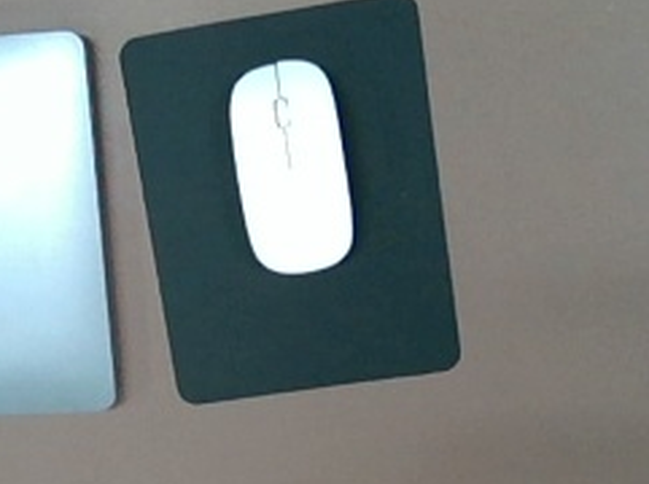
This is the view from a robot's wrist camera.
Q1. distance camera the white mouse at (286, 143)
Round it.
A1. roughly 56 centimetres

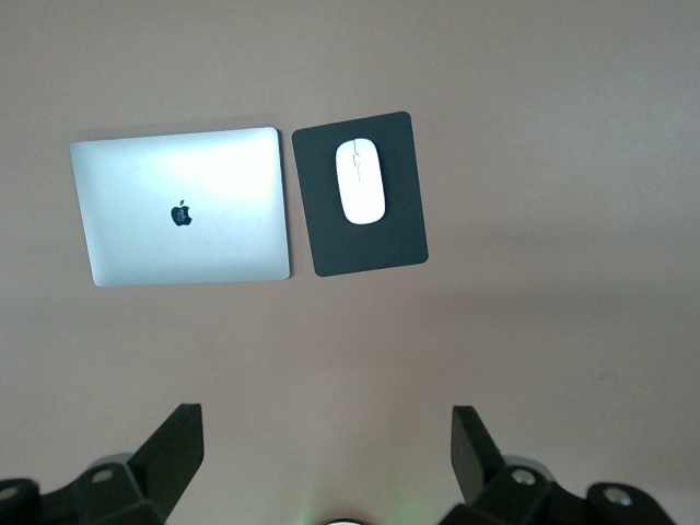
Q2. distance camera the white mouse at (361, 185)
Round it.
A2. roughly 57 centimetres

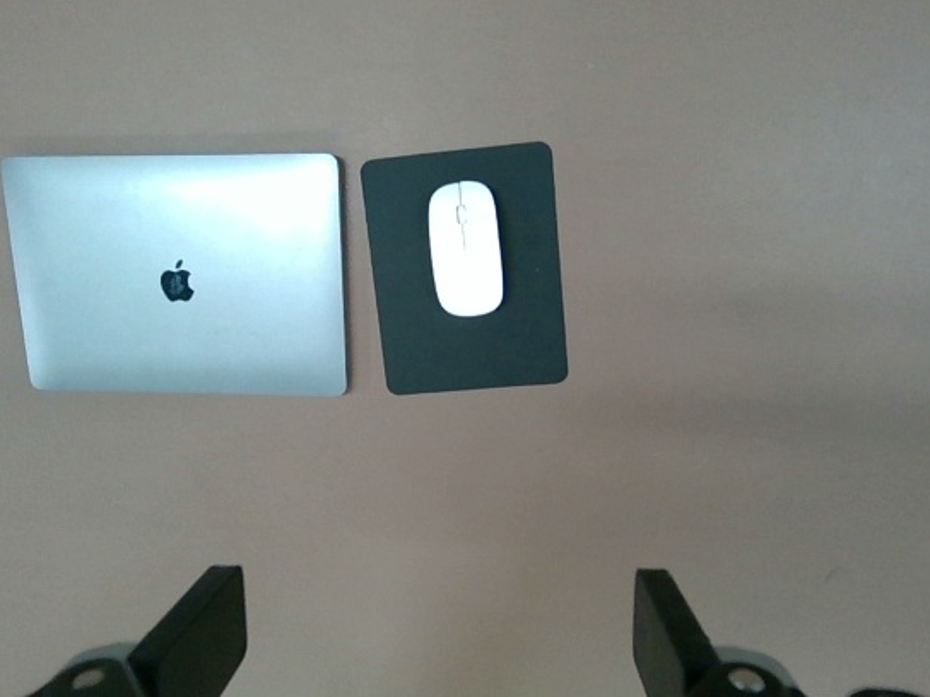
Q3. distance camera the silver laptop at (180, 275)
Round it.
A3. roughly 59 centimetres

